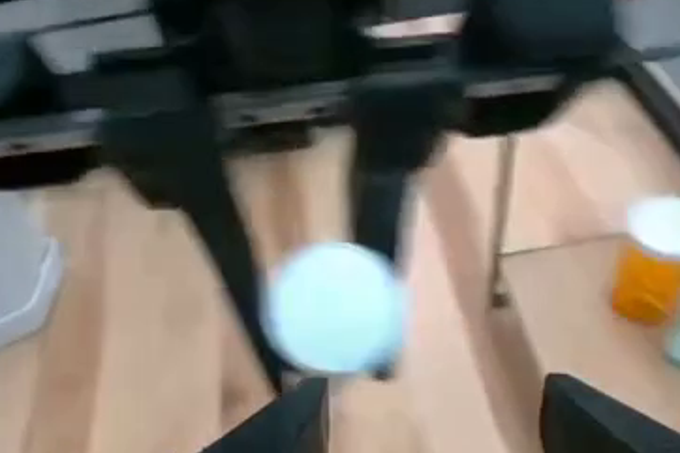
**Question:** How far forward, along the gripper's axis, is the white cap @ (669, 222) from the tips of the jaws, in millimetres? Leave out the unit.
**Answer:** 224

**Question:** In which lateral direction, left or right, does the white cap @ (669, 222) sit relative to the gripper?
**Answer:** right

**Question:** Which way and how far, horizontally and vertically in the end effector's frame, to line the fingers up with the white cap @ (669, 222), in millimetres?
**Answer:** 145 right and 21 down

